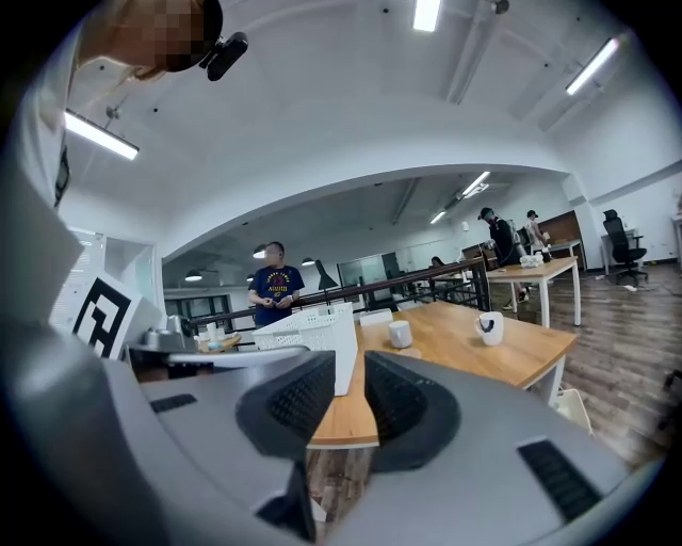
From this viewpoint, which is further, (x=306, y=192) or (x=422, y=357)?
(x=306, y=192)

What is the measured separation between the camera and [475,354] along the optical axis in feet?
1.242

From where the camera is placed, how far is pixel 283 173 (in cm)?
169.2

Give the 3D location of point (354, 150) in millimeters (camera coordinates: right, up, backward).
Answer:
(64, 1446, -1642)

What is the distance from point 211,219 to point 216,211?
0.433 feet

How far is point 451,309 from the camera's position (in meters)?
0.859

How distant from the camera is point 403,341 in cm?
56.7

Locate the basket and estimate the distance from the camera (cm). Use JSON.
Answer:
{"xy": [308, 331], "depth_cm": 36.9}

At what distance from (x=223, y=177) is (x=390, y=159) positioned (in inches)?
90.76

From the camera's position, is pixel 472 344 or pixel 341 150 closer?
pixel 472 344

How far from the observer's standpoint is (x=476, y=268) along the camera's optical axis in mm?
1584

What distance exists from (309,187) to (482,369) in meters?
1.971

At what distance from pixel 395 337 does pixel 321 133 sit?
2.387 m

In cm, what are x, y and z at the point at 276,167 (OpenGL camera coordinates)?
(-90.9, 131.1, -170.5)

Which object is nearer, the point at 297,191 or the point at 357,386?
the point at 357,386

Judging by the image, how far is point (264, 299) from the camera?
1.384 m

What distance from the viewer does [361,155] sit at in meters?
1.630

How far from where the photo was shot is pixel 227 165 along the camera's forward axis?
175.9cm
